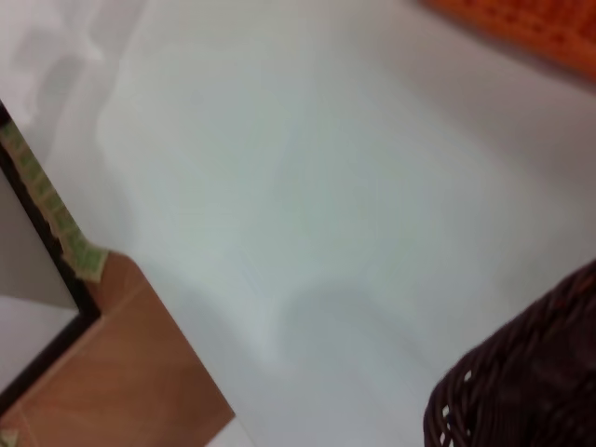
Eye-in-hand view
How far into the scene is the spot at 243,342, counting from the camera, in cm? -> ~38.9cm
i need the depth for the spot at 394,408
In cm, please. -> ~33.7cm
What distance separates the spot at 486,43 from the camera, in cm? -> ~38.4cm
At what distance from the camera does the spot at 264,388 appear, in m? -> ~0.372m
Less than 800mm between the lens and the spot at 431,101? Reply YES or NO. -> YES
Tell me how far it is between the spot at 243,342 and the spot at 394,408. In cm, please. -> ~11.2cm
